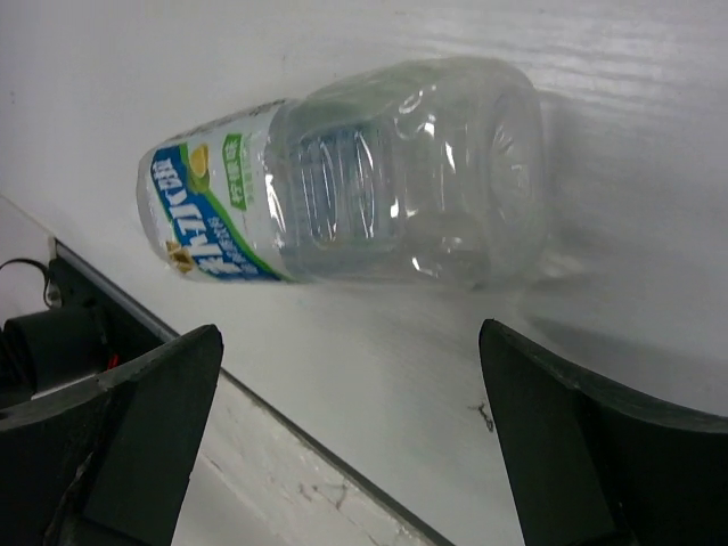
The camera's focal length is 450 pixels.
Point (21, 121) and point (359, 302) differ in depth, and the closer of them is point (359, 302).
Point (516, 413) lies at a distance from point (280, 345) of about 0.16 m.
Comparing point (483, 405) with point (280, 345), the object at greater depth is point (280, 345).
Comparing how far point (635, 376) and point (516, 413) are from the camera, the nearer is point (516, 413).
The distance between the lens and point (116, 323) is 0.37 m.
